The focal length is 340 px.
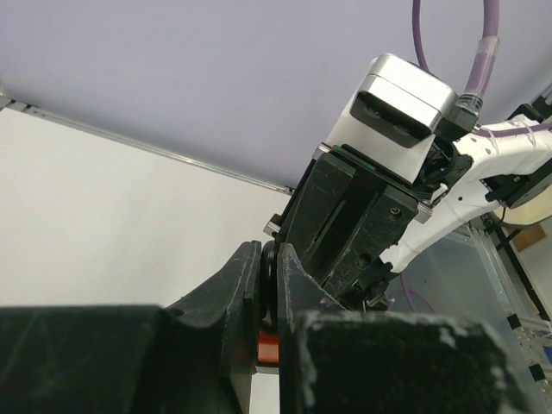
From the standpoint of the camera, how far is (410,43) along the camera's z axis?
59.8 centimetres

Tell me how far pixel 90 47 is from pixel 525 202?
0.782 m

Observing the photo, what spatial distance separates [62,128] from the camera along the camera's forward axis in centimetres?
69.0

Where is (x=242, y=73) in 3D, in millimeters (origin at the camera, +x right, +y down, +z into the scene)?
(-73, -268, 659)

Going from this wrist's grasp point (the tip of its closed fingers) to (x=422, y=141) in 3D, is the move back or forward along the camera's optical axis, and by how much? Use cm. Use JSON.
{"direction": "forward", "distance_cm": 2.6}

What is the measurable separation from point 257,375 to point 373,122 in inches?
5.60

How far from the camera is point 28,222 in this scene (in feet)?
1.781

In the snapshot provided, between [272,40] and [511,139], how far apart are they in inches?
16.72

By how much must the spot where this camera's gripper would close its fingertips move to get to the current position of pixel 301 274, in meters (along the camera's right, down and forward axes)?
(0.011, 0.003, -0.048)

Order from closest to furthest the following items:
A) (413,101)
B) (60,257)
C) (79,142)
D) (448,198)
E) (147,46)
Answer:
(413,101) → (448,198) → (60,257) → (147,46) → (79,142)

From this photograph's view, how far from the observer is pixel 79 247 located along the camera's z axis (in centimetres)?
54.9

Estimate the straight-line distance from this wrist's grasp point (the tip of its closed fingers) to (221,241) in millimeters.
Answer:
524

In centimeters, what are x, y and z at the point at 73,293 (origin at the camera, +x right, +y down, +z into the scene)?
(-30.8, 12.5, 50.0)

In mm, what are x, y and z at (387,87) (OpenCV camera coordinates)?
(52, -59, 161)

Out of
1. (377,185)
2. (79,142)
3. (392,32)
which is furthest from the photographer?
(79,142)

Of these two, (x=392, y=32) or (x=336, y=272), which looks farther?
(x=392, y=32)

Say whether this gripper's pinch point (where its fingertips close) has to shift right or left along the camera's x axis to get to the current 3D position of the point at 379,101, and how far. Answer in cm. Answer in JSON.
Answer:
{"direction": "right", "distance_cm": 5.2}

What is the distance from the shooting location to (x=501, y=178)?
456 mm

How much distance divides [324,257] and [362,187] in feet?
0.172

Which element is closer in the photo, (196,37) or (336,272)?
(336,272)

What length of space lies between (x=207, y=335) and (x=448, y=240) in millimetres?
1026

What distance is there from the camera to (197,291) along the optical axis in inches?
3.54

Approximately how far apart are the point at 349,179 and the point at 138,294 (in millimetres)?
459

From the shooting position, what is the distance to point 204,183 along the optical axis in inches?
29.18

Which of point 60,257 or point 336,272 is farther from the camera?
point 60,257

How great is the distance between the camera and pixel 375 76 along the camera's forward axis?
163 millimetres

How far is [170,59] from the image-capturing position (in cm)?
64.5
